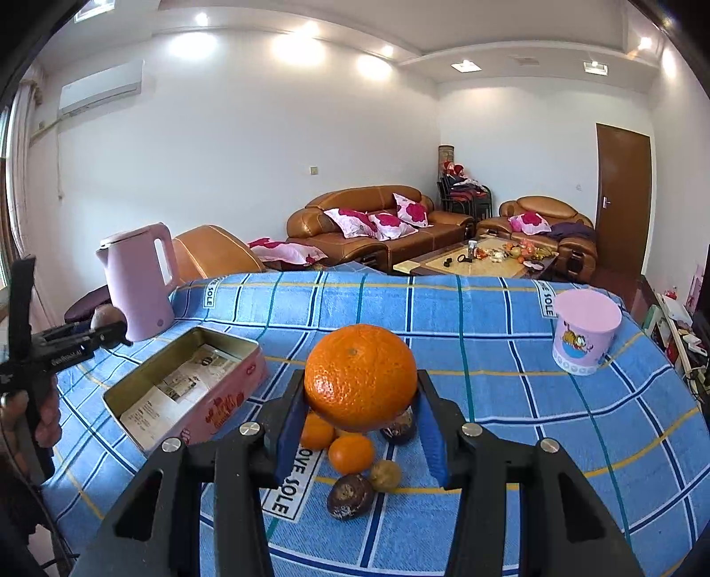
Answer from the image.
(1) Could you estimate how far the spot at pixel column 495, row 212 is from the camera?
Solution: 11.8 ft
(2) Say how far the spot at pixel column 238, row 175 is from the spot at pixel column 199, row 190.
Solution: 1.3 ft
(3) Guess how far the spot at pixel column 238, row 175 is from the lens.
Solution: 6.8 ft
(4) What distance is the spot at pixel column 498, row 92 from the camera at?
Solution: 9.1 ft
